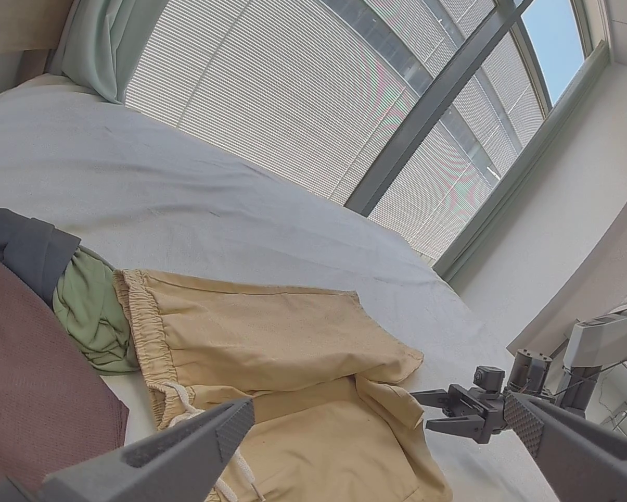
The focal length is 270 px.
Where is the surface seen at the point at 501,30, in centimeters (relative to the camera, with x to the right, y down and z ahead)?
(99.7, -131.9, 105.2)

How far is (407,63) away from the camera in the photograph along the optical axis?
1216mm

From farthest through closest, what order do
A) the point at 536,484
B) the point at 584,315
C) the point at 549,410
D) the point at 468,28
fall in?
the point at 584,315 → the point at 468,28 → the point at 536,484 → the point at 549,410

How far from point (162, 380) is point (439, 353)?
0.603 meters

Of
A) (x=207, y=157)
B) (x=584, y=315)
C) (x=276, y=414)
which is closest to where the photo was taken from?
(x=276, y=414)

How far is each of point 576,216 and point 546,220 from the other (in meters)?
0.237

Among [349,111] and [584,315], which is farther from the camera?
[584,315]

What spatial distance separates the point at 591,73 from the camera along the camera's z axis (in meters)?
1.251

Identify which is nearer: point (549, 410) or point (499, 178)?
point (549, 410)

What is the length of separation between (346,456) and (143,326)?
259 millimetres

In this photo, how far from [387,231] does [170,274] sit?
4.511ft

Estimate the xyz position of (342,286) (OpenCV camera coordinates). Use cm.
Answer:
(6.7, 8.4, 64.1)

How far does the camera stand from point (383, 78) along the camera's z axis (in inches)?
48.59

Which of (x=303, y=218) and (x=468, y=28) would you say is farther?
(x=468, y=28)

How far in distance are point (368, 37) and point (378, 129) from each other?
1.610 ft

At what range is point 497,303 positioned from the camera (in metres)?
1.727

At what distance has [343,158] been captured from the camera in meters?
1.444

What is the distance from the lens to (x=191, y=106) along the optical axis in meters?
1.020

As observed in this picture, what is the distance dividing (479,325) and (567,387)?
84.7cm

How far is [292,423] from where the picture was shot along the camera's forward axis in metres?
0.271

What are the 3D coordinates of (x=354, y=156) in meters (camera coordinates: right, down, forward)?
(0.213, -0.530, 1.459)

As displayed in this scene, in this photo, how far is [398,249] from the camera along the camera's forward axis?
1330 mm

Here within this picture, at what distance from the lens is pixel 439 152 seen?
1.516m
